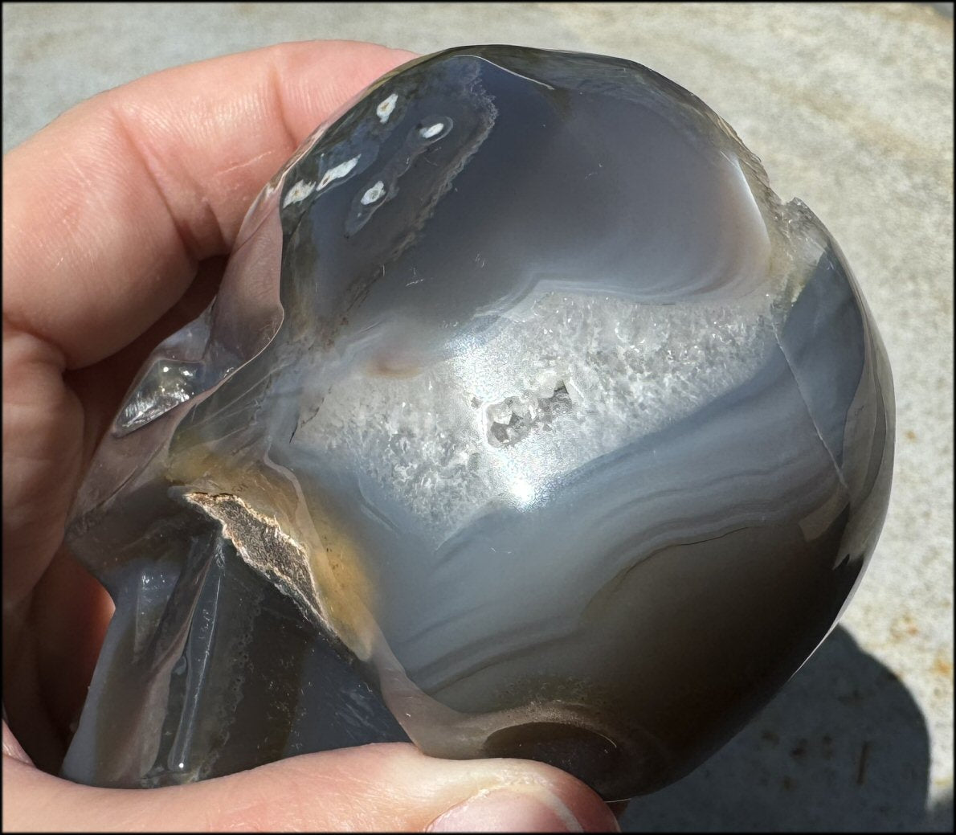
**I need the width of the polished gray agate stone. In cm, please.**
7.1

